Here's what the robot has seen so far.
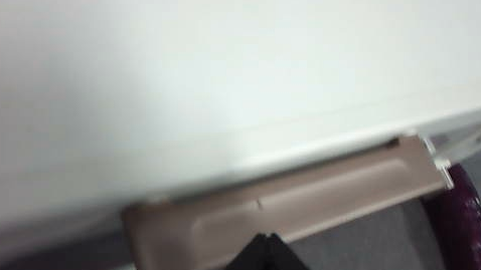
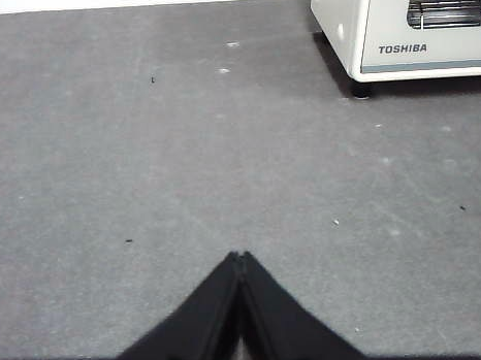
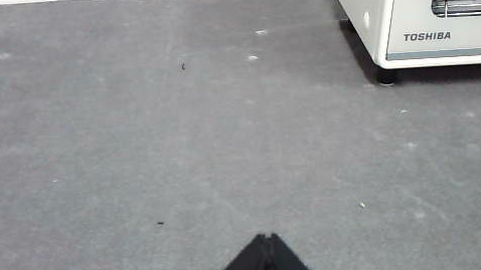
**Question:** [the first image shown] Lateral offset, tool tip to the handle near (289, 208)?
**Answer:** 0.8 cm to the right.

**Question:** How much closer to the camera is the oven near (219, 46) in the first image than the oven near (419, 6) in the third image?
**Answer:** 20.7 cm.

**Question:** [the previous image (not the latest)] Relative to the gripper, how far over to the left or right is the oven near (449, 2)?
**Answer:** 16.6 cm to the right.

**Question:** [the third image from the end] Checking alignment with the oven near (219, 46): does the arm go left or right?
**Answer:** Left.

